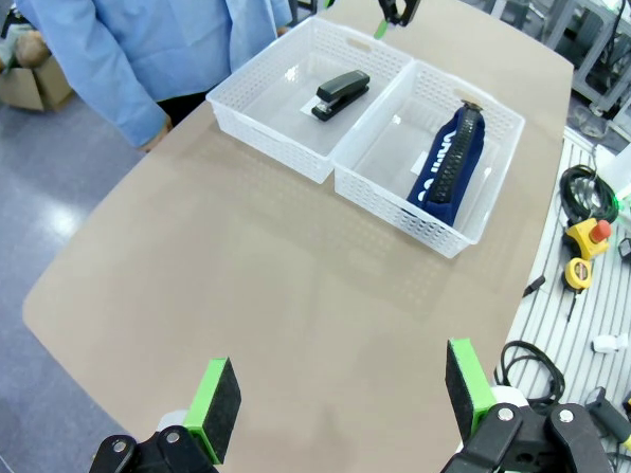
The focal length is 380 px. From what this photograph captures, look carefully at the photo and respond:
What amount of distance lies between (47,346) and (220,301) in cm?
25.9

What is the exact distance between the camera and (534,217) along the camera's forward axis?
1.844 feet

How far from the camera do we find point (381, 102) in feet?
1.80

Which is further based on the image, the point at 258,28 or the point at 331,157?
the point at 258,28

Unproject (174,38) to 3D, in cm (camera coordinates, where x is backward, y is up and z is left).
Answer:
(-58.6, 35.1, 24.8)

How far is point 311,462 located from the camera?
0.39m

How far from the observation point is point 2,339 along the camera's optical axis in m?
1.24

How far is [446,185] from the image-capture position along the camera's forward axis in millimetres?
471

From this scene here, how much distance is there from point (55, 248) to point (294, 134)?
56.20 inches

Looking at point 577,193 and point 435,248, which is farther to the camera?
point 577,193

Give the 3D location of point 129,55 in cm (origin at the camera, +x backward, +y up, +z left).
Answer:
(-57.7, 32.5, 32.9)

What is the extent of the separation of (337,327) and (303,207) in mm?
174

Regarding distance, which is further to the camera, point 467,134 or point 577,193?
point 577,193

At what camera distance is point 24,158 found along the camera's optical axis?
1664mm

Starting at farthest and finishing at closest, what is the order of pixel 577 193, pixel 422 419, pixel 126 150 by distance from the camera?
pixel 126 150
pixel 577 193
pixel 422 419

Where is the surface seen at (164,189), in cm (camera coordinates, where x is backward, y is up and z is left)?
(-53.5, 7.0, 22.2)

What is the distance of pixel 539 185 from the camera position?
593 mm

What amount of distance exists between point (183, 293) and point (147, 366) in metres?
0.10

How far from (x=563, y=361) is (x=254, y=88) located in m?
0.74

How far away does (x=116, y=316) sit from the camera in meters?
0.45

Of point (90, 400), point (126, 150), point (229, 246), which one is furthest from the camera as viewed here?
point (126, 150)

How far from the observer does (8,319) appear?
4.197 feet

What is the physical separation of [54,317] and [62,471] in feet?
3.77
